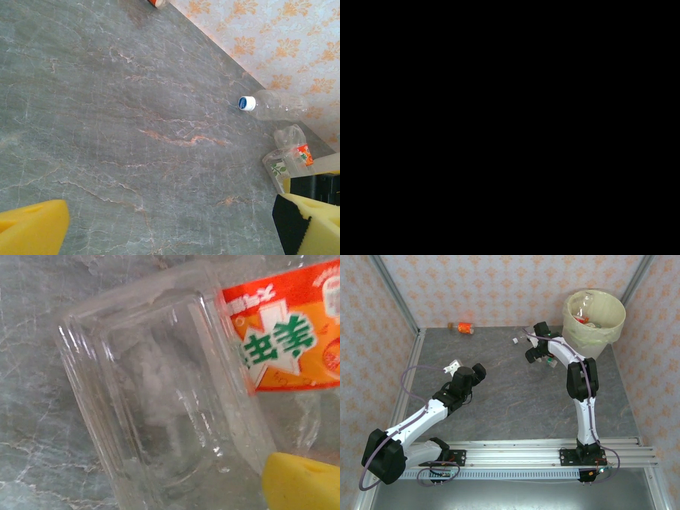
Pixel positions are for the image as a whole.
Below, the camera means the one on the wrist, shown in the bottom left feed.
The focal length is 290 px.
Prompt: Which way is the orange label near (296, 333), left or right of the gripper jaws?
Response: Should be right.

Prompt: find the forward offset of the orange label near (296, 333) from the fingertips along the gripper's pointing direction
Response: Still 24 mm.

